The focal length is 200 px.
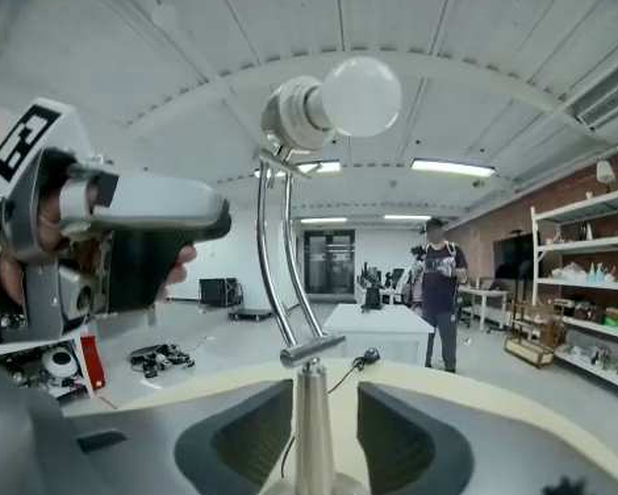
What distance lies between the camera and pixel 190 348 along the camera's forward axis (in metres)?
2.436

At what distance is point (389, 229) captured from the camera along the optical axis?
474.6 centimetres

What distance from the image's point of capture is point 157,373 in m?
1.608

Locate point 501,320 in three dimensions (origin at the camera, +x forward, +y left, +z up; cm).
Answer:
(263.1, -373.6, -126.0)

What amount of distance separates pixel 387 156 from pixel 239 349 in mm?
3723

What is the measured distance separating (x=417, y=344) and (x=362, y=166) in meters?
3.165

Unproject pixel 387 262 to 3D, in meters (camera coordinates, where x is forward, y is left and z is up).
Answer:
(4.685, -1.948, -0.342)

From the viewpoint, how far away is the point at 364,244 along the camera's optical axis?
4.775 meters

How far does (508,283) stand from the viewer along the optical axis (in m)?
2.627

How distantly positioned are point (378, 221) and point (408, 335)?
420.8 centimetres

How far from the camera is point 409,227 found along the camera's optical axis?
4.654m

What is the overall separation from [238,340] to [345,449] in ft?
10.332

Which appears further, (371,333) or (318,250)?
(318,250)

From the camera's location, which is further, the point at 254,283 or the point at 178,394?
the point at 254,283

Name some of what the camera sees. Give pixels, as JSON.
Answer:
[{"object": "upright post", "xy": [312, 473]}]

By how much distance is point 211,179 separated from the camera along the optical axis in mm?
3814

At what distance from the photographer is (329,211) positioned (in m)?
5.034

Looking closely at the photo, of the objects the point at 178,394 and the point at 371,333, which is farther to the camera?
the point at 371,333
